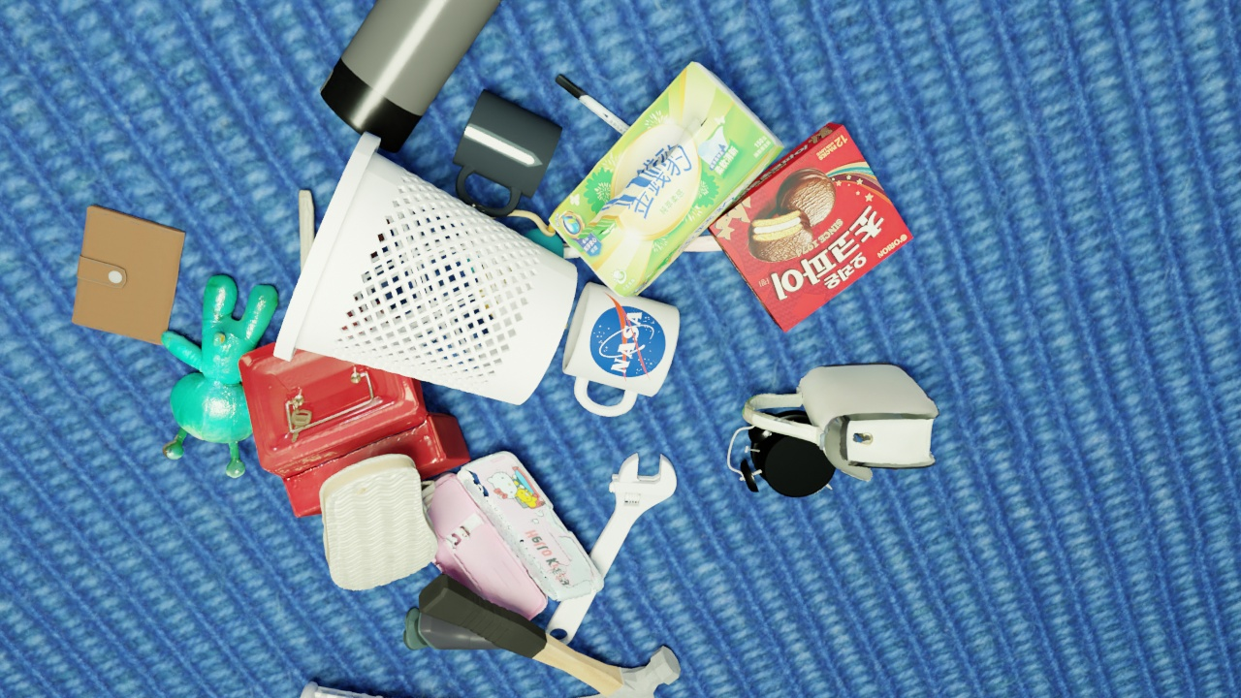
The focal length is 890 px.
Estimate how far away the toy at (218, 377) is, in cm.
86.5
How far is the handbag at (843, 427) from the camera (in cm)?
87.9
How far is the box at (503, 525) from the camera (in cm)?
96.0
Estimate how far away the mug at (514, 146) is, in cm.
79.5
